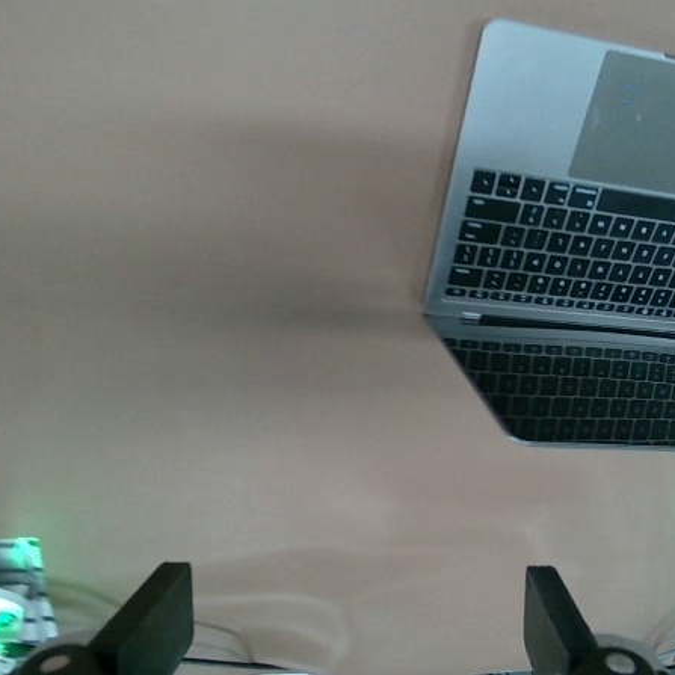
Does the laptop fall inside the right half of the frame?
yes

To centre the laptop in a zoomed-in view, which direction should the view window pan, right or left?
right

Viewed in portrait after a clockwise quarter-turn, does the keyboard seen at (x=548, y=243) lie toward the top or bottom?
bottom

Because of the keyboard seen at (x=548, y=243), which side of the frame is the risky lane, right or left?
right

